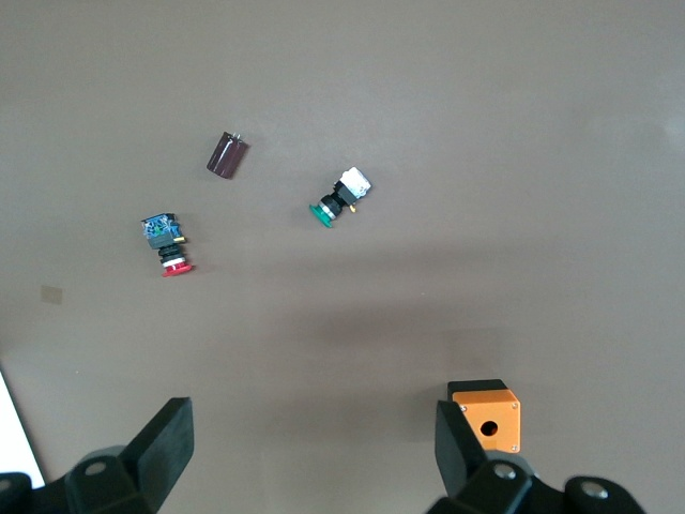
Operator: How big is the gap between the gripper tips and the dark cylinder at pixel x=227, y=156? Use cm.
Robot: Around 41.7 centimetres, I'd say.
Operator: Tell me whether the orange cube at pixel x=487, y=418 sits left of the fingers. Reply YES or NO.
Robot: NO
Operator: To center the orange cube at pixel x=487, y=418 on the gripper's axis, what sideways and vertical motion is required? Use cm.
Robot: You'd move 19.4 centimetres right and 18.2 centimetres down.
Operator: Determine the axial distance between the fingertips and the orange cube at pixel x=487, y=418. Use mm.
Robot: 336 millimetres more.
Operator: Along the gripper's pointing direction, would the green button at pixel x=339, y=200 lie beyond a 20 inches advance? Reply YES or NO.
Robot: NO
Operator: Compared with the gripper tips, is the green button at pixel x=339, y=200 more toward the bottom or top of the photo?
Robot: The green button at pixel x=339, y=200 is nearer the top of the photo than the gripper tips.
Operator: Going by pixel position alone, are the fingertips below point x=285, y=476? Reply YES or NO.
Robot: NO.
